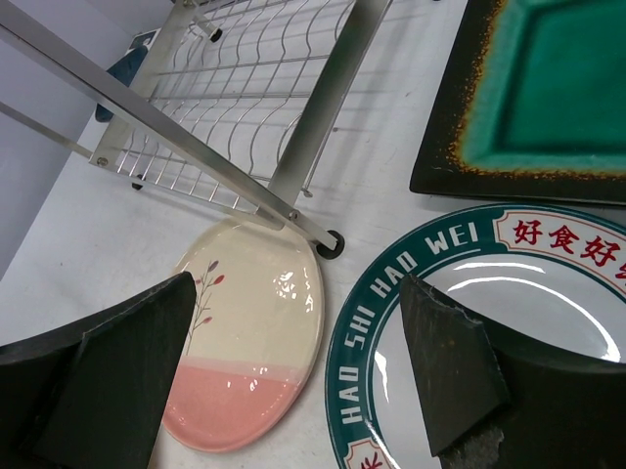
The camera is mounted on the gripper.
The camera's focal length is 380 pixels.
From which side should air be blown at the white lettered plate at [540, 269] to move it toward the photo's middle, left or right?
Answer: Right
Assuming grippers parked at each side edge of the image and the closer one picks things up, will the right gripper pick up the white lettered plate at [540, 269]?
Answer: Yes
If I push the teal plate at [526, 122] from its left side, will it move toward the centre or away from the centre of the photo?
Answer: Away from the centre
